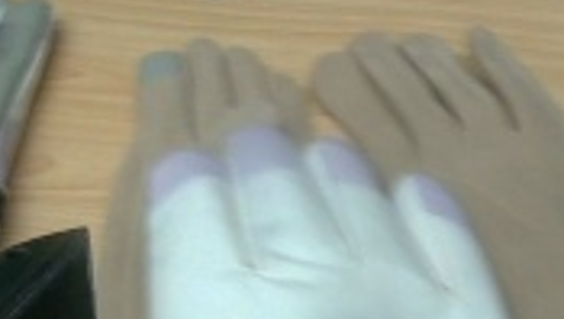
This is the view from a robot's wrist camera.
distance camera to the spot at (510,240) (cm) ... 24.6
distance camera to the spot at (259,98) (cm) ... 31.7
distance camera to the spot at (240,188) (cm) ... 23.2
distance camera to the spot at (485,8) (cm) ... 37.6
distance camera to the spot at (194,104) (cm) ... 31.8
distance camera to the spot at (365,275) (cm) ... 20.2
